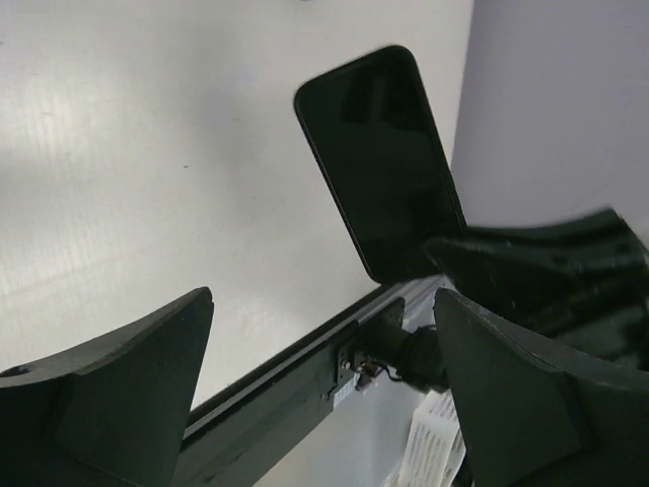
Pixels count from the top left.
width (the phone at (363, 112)):
7.3 centimetres
the phone at (363, 112) length:
14.4 centimetres
the phone at (363, 112) z distance from camera:
22.8 centimetres
